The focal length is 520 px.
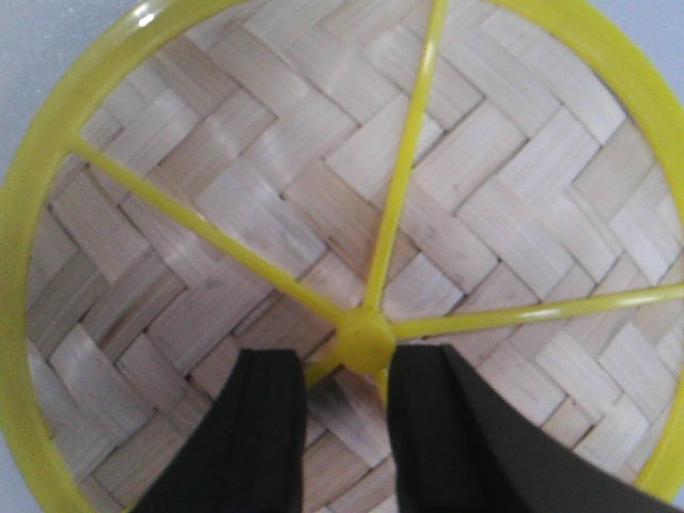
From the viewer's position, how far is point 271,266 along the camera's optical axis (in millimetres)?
134

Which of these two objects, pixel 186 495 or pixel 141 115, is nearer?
pixel 186 495

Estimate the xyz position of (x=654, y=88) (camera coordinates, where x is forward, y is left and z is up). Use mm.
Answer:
(150, -89, 44)

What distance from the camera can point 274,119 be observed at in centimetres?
13.9

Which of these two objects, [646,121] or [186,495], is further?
[646,121]

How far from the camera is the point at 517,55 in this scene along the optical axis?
0.14 meters

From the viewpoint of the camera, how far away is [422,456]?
0.274 ft

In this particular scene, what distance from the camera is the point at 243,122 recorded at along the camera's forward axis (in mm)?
140

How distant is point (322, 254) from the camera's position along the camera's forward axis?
13.4 cm

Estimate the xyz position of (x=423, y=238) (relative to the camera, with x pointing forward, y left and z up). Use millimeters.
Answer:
(135, -22, 1)

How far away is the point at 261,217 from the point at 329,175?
0.02 meters

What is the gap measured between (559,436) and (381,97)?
104 millimetres

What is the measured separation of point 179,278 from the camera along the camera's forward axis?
13.8cm

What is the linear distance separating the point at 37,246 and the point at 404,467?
11.7cm

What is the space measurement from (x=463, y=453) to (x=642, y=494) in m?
0.03

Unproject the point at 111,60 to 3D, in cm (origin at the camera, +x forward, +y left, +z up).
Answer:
(14.7, 6.3, 5.1)

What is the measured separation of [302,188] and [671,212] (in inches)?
4.11

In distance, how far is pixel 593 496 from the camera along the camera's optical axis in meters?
0.07

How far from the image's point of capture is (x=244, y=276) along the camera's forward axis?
0.443ft

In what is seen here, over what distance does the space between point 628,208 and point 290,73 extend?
0.10m

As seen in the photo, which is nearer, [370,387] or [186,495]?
[186,495]
